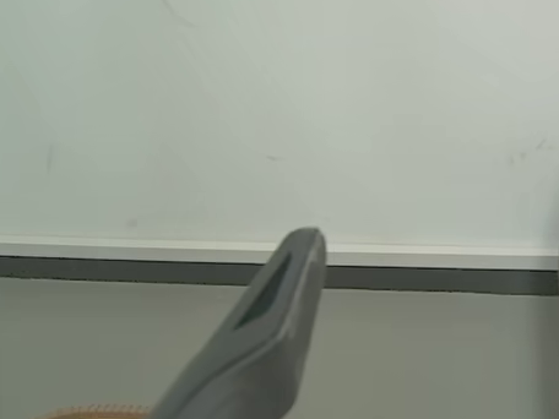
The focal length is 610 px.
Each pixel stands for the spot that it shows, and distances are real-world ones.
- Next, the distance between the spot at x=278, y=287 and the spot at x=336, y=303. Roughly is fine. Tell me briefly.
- About 0.71 m apart.
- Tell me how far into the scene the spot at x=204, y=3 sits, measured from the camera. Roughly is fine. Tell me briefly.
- About 0.65 m.
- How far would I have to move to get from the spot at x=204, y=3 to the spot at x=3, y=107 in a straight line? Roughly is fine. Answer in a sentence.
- The distance is about 0.31 m.
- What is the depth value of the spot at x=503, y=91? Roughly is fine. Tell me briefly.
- 0.59 m or so.
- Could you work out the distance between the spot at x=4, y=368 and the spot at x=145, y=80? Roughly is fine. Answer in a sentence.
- That's roughly 0.40 m.
